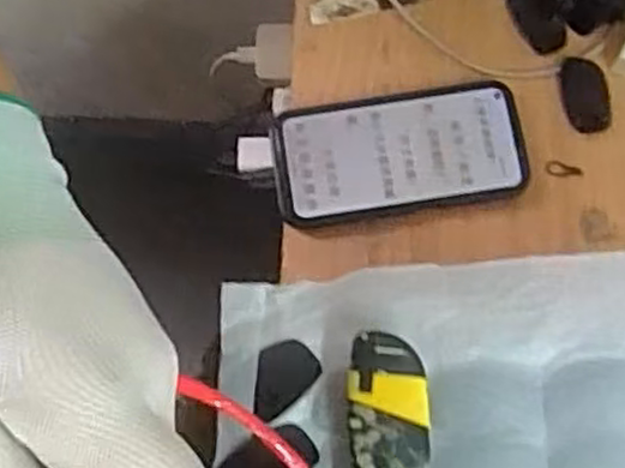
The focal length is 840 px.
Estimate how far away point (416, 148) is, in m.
0.549
